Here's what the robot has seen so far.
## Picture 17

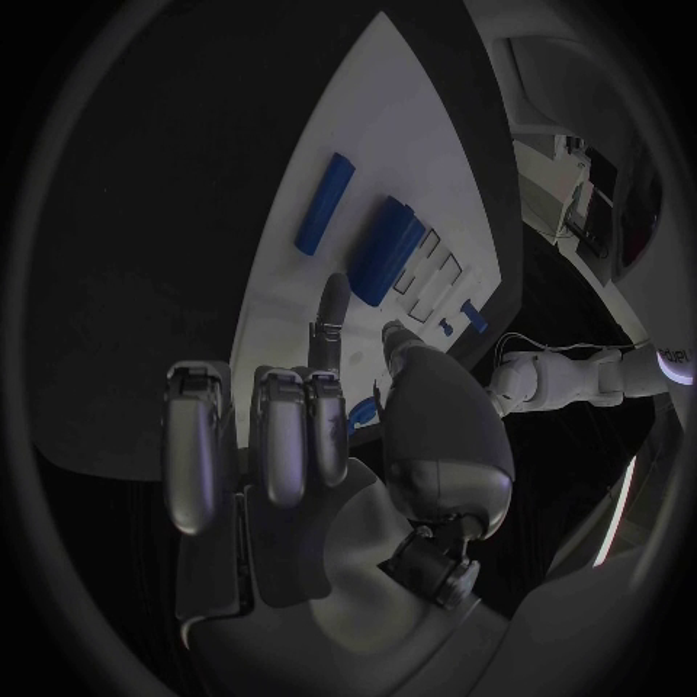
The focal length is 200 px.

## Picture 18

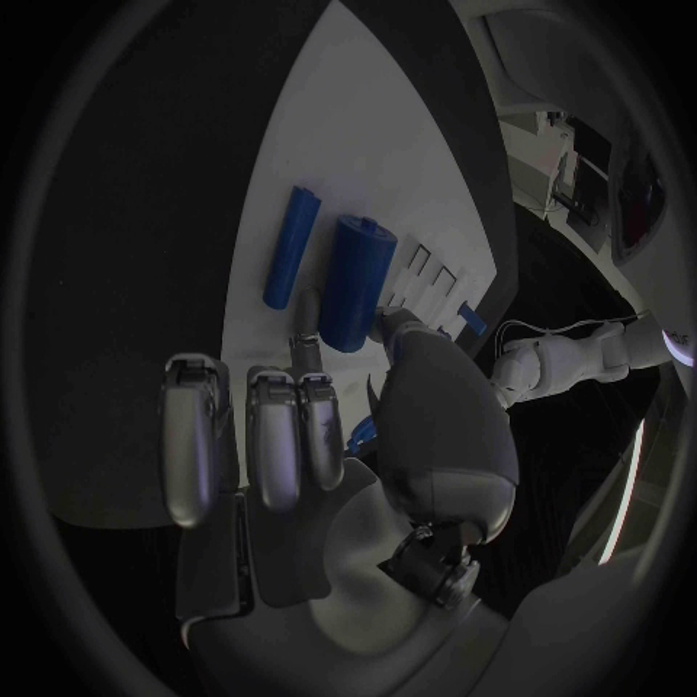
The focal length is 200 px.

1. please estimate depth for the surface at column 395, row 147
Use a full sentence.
The depth of the surface at column 395, row 147 is 9.0 centimeters.
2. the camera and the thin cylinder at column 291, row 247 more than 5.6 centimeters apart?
Yes.
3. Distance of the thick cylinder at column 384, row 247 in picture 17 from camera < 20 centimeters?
Yes.
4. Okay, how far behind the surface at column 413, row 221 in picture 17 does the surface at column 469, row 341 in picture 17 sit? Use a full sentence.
The difference in camera distance, the surface at column 469, row 341 in picture 17 minus the surface at column 413, row 221 in picture 17, is 32.0 centimeters.
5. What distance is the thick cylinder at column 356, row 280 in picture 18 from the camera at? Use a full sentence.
The range from the camera to the thick cylinder at column 356, row 280 in picture 18 is 9.7 centimeters.
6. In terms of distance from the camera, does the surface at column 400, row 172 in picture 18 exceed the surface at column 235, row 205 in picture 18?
Yes.
